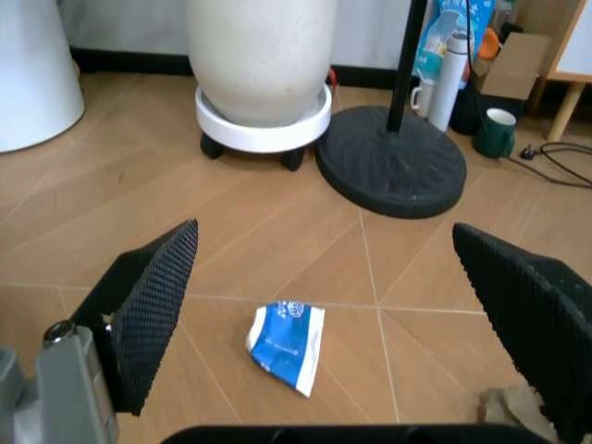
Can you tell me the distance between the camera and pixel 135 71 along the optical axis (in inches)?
46.45

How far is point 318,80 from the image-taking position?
0.742 metres

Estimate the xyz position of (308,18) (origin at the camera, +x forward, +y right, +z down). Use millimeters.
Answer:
(636, 34, -334)

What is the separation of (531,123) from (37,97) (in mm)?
1574

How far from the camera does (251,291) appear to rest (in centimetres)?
56.7

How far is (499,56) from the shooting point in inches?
33.96

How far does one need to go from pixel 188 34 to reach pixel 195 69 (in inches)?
2.43

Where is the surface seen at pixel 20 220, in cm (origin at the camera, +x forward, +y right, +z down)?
(65.5, -60.6, -0.7)

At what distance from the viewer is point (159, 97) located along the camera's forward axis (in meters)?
1.056

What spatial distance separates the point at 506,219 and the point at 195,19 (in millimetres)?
825

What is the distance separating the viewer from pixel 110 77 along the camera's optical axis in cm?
114.7

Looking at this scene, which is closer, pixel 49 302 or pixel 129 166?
pixel 49 302

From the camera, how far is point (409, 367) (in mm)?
489

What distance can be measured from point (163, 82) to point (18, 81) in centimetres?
45.4

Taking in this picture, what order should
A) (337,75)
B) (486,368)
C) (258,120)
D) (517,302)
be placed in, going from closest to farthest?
(517,302) → (486,368) → (258,120) → (337,75)

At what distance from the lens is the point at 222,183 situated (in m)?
0.768

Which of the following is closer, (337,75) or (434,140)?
(434,140)
